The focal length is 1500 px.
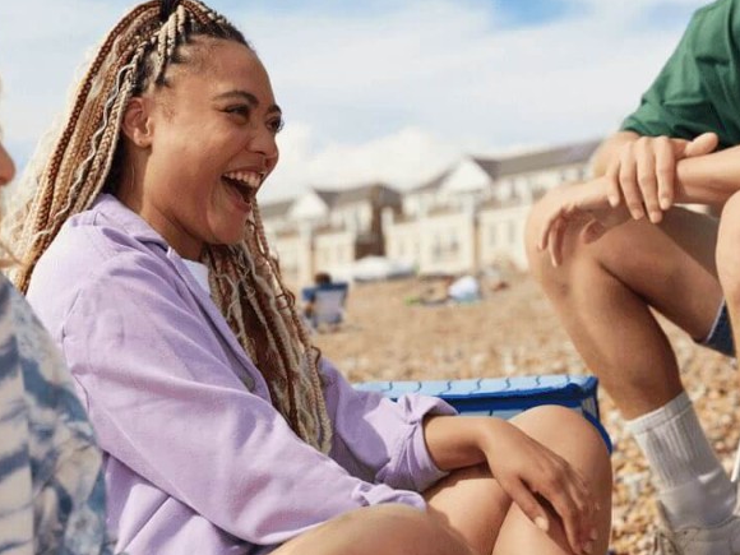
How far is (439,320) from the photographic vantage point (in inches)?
854

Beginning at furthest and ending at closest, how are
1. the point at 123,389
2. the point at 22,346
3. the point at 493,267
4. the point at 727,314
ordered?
the point at 493,267 > the point at 727,314 > the point at 123,389 > the point at 22,346

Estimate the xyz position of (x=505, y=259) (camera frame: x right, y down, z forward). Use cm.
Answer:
(474, -62, 5213)

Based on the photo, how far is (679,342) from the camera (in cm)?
1238

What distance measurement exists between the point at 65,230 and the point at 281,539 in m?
0.72

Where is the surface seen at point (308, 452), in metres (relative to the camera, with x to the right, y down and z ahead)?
(-0.11, 0.30, 2.60)

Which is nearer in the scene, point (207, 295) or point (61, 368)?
point (61, 368)

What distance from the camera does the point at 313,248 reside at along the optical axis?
64361 mm

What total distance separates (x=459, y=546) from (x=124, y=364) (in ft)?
2.16

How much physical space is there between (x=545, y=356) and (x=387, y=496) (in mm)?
10279

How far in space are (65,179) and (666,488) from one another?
5.43ft

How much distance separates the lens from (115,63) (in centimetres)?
302

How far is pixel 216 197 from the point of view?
297 cm

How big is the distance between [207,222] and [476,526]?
829mm

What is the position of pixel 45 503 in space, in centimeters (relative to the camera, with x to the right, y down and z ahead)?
(-43, 30, 205)

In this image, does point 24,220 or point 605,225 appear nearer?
point 24,220

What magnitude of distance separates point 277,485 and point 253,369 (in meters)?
0.40

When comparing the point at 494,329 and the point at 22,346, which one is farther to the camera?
the point at 494,329

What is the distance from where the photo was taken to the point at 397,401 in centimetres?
326

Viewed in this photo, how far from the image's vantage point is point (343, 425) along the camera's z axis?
3236 mm

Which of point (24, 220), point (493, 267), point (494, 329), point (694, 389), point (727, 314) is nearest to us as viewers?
point (24, 220)

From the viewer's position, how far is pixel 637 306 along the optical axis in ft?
12.4

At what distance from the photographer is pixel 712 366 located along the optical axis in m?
9.80
